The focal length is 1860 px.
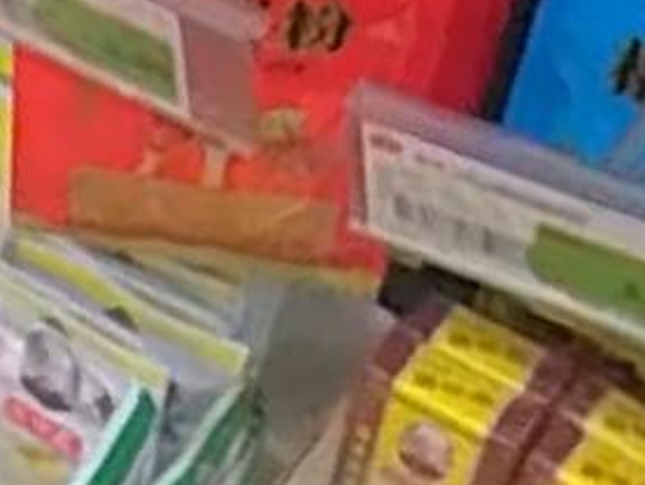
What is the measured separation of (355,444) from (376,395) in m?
0.026

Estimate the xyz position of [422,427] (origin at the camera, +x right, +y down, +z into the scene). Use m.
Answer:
(0.035, 0.066, 0.679)

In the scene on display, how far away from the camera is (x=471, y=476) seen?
68.9 centimetres

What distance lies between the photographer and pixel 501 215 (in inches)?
15.51

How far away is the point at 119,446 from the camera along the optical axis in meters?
0.607

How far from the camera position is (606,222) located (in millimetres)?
382

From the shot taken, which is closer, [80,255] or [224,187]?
[224,187]

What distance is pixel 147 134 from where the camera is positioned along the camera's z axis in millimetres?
567

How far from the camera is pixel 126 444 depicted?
609mm

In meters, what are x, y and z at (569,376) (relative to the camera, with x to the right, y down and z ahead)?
(0.088, 0.048, 0.685)

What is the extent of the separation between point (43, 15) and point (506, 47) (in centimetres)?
16.0

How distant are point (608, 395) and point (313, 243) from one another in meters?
0.142

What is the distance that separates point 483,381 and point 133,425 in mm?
134

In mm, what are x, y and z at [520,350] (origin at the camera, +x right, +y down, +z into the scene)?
(70, 39, 683)

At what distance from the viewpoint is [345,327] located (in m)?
0.719

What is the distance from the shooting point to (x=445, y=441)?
67.8 cm

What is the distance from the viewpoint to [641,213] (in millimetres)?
381

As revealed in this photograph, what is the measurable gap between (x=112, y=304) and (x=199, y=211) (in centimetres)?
7.3

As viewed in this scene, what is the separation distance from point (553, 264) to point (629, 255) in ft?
0.064
